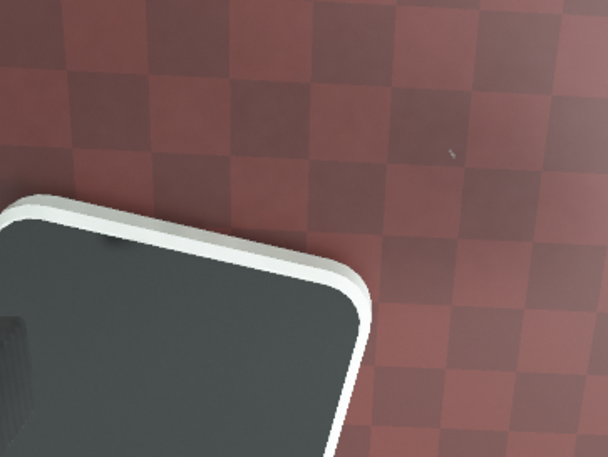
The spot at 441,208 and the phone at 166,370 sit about 5.9 cm from each other.
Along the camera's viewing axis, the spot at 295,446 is 16.7 cm out.
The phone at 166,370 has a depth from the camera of 16.2 cm.
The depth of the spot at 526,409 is 17.0 cm.
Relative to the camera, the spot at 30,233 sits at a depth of 15.3 cm.
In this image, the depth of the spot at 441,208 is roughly 15.5 cm.
